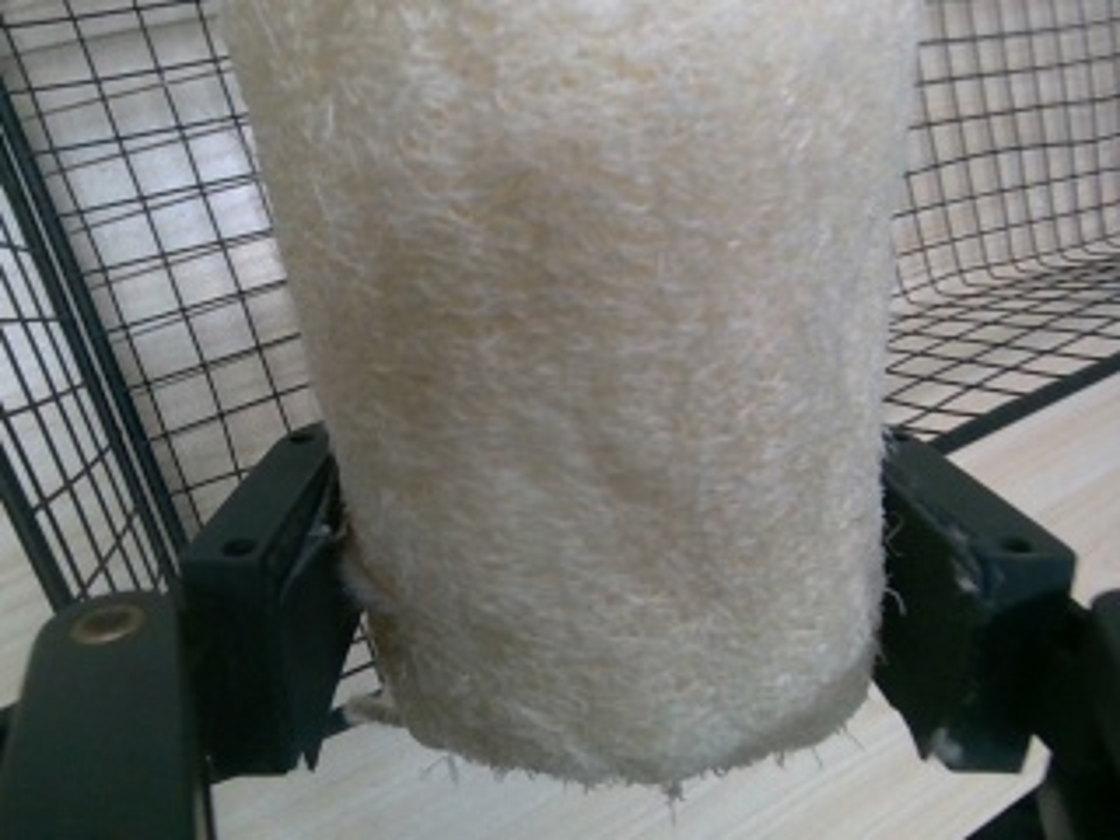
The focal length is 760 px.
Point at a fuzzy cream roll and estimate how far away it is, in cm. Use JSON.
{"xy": [582, 180], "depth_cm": 5.4}
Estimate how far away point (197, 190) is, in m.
0.173
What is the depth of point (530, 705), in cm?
7.0
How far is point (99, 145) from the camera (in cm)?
16.5
